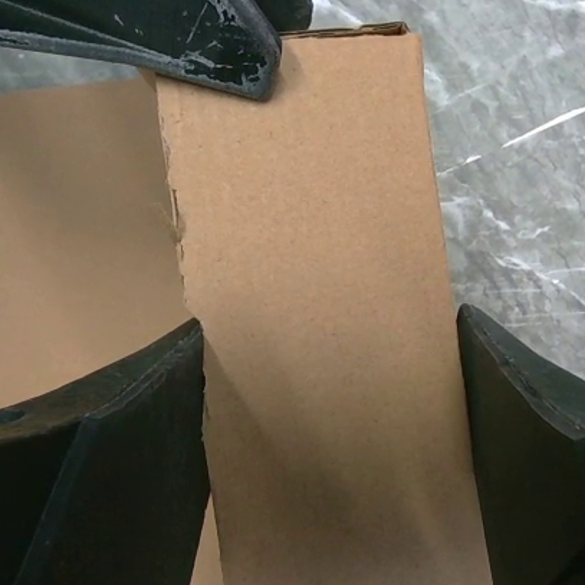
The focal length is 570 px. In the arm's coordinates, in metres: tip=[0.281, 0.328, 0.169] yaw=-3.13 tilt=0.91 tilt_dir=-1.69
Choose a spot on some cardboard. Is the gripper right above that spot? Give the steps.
Cardboard: at (315, 265)
Where the gripper would land: (345, 318)
Error right in the image ≈ -0.010 m
Error up in the image ≈ 0.014 m
Image right, in the arm's axes = (cos(yaw), sin(yaw)) = (cos(-3.13), sin(-3.13)) = (-1.000, -0.012)
Image up, in the arm's axes = (-sin(yaw), cos(yaw)) = (0.012, -1.000)
Move = error right × image right + error up × image up = -0.010 × (-1.000, -0.012) + 0.014 × (0.012, -1.000) = (0.010, -0.014) m
New position = tip + move = (0.281, 0.328) + (0.010, -0.014) = (0.291, 0.314) m
Length of the move = √(0.010² + (-0.014)²) = 0.017 m
Lined up (within 0.02 m)? 0.017 < 0.02, so yes
